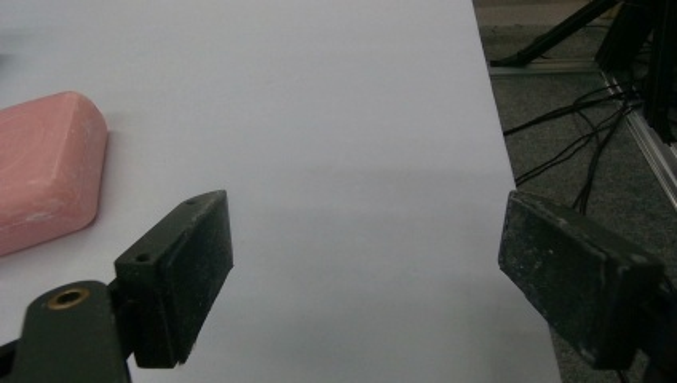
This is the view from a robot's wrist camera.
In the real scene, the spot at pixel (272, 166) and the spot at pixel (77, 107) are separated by 103 mm, point to point.
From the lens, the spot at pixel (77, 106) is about 171 mm away.
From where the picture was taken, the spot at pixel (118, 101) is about 217 mm away.
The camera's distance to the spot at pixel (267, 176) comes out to 158 mm.
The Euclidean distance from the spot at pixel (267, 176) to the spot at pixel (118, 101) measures 132 mm.
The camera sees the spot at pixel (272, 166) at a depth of 161 mm.
